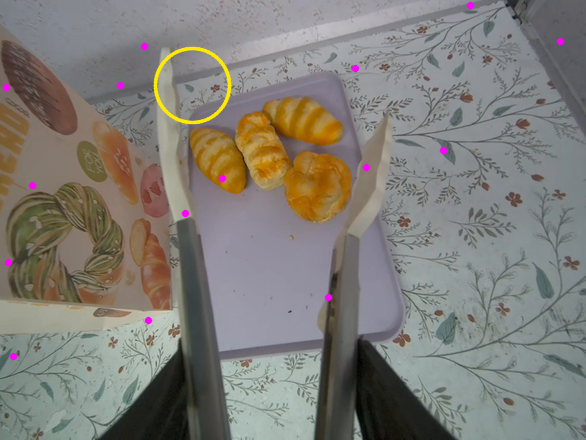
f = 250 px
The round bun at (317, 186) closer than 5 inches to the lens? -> No.
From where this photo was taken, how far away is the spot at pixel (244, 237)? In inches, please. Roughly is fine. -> Close to 14 inches.
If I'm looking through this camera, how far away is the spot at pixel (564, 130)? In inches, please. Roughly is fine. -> About 13 inches.
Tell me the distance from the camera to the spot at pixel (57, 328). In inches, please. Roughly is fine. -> Close to 11 inches.
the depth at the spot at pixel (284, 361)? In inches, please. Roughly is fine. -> It's roughly 11 inches from the lens.
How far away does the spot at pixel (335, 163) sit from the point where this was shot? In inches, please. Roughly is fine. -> Its depth is about 12 inches.
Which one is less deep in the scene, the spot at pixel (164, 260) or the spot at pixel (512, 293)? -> The spot at pixel (512, 293) sits closer.
